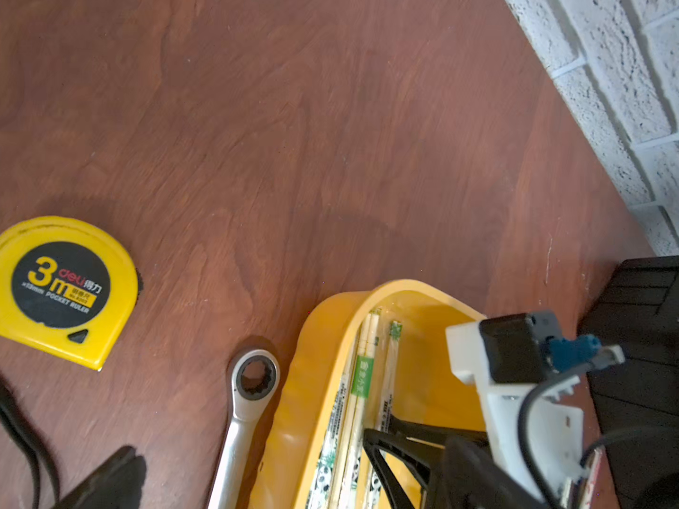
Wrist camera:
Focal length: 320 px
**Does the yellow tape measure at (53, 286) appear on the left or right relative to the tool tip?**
Left.

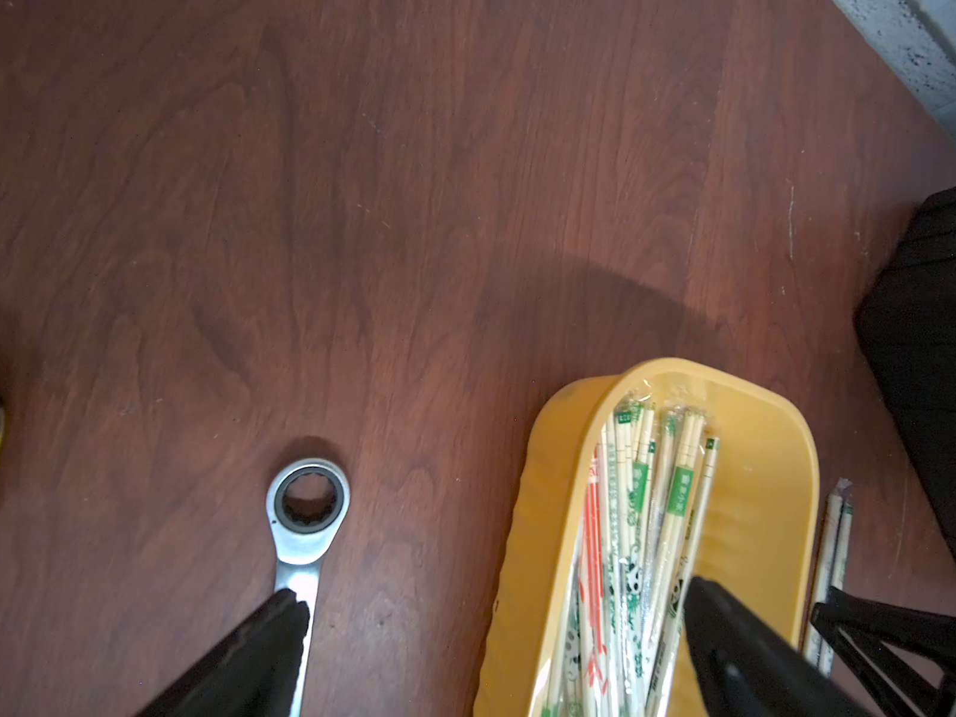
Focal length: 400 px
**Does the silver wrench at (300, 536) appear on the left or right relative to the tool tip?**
Left.

